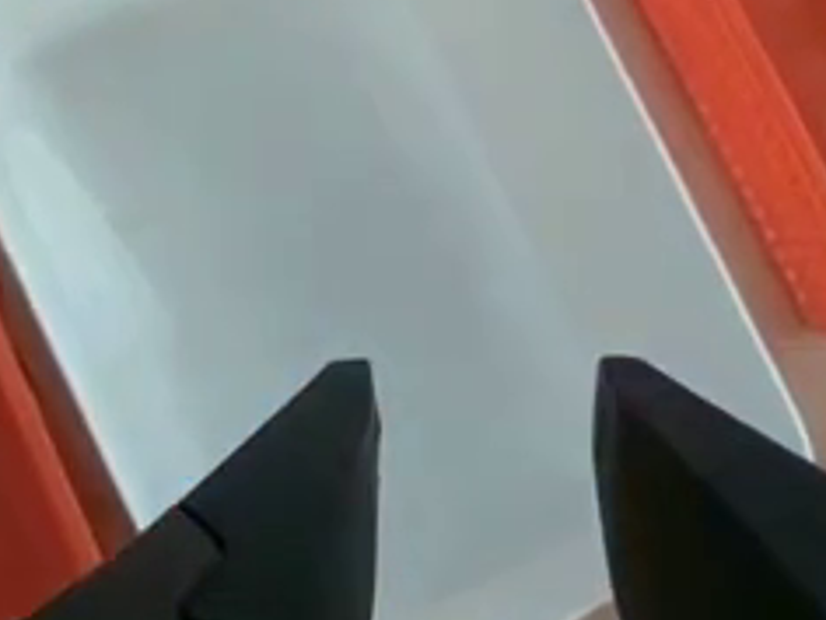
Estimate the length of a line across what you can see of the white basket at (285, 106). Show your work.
Actual span ≈ 15.9 cm
Opposite edges: (85, 415), (650, 128)
Span in the image = √((650 - 85)² + (415 - 128)²) = 634 px
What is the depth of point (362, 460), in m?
0.08
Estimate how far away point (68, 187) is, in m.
0.30
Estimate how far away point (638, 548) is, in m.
0.09
